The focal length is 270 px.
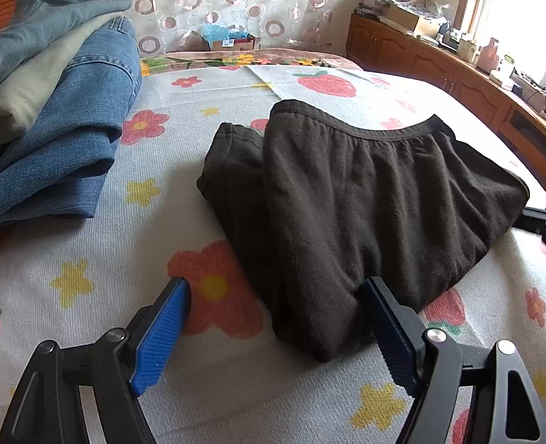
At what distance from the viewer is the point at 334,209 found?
0.128m

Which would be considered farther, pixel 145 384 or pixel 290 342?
pixel 290 342

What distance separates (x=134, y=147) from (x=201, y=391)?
0.185 meters

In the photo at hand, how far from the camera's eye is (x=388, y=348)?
0.081 metres

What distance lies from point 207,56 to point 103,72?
3.982ft

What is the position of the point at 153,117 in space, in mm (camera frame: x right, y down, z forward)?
(-115, -100, 226)

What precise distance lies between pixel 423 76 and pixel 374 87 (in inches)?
56.12

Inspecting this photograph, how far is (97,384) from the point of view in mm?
50

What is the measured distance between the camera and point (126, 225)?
0.479 feet

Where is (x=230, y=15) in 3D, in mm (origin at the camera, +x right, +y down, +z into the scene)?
(-310, -1491, 1512)

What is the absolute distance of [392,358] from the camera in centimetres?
7.7

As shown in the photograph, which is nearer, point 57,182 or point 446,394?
point 446,394

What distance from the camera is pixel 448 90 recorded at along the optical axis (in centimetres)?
115.1

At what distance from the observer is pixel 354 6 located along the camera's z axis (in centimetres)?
161.6

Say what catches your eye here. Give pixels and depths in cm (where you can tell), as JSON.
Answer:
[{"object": "pale garment", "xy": [30, 105]}, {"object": "wooden sideboard", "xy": [455, 75], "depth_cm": 106.6}, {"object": "flower-print bed cover", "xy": [77, 305], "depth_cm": 11.0}]

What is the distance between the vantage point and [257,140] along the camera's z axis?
7.04 inches

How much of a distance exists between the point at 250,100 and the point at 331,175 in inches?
6.51

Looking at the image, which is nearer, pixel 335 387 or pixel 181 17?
pixel 335 387
